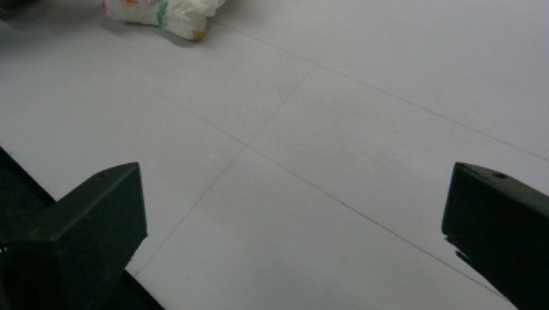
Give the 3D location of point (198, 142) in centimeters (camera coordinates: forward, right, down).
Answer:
(22.4, -5.6, -0.9)

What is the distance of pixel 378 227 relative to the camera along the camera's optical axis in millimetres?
182

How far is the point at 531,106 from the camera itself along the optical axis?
0.22 metres

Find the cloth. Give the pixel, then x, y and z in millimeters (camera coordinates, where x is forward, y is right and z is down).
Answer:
(165, 0), at (262, -94, -133)

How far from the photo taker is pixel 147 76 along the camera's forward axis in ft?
0.86

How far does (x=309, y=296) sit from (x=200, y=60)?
204 mm

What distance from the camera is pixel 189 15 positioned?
0.26 metres

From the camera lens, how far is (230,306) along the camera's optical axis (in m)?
0.17

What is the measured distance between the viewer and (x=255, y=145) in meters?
0.22

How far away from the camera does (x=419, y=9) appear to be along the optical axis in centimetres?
27.6

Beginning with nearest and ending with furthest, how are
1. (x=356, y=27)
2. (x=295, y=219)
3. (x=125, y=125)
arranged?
(x=295, y=219) → (x=125, y=125) → (x=356, y=27)

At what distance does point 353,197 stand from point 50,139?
0.23 m

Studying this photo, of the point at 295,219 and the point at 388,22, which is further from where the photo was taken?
the point at 388,22

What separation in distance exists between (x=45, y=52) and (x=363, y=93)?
0.991 ft

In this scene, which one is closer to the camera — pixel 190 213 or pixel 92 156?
pixel 190 213

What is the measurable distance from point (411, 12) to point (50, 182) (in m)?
0.32

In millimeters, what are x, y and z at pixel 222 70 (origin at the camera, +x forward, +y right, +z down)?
(258, -44, -71)

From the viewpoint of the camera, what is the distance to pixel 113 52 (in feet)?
0.93
